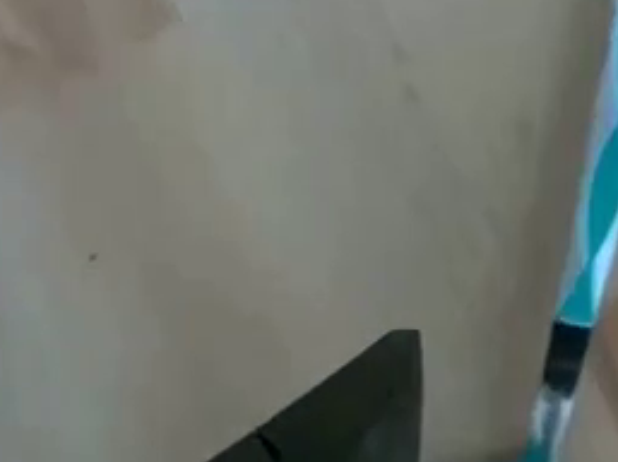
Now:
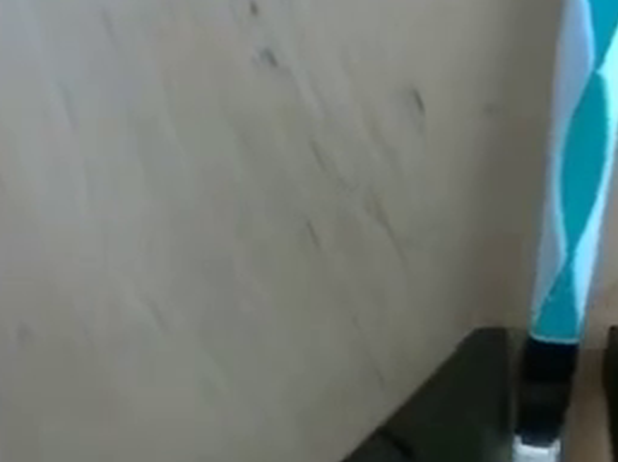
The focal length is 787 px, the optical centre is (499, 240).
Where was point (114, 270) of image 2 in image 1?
[285, 256]
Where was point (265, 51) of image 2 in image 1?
[407, 88]
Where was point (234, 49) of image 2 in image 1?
[383, 87]
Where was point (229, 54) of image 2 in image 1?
[379, 91]
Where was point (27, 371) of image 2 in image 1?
[215, 332]
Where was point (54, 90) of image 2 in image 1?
[245, 116]
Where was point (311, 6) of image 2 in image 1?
[443, 55]
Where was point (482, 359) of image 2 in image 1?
on the gripper
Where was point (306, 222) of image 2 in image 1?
[434, 222]
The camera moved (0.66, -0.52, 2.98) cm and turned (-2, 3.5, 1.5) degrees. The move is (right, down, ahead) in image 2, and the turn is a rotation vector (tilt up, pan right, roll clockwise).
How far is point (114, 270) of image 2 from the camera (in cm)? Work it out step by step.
Match in image 1: (285, 256)
Lens distortion: small
With the camera's turn undone = (285, 256) rotated by (2, -3.5, -1.5) degrees = (233, 235)
Parallax in x = 233 − 114 = 119 px
Pixels from centre = 233 − 499 = -266 px
Depth = (focal length × move right − pixels from centre × move ahead) ÷ parallax = (787 × 0.66 − (-266) × 2.98) ÷ 119 = (519.42 − (-792.68)) ÷ 119 = 1312.1 ÷ 119 = 11.0 cm
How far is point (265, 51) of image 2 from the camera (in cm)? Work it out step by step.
Match in image 1: (407, 88)
Lens distortion: small
With the camera's turn undone = (407, 88) rotated by (2, -3.5, -1.5) degrees = (353, 61)
Parallax in x = 353 − 265 = 88 px
Pixels from centre = 353 − 499 = -146 px
Depth = (focal length × move right − pixels from centre × move ahead) ÷ parallax = (787 × 0.66 − (-146) × 2.98) ÷ 88 = (519.42 − (-435.08)) ÷ 88 = 954.5 ÷ 88 = 10.8 cm
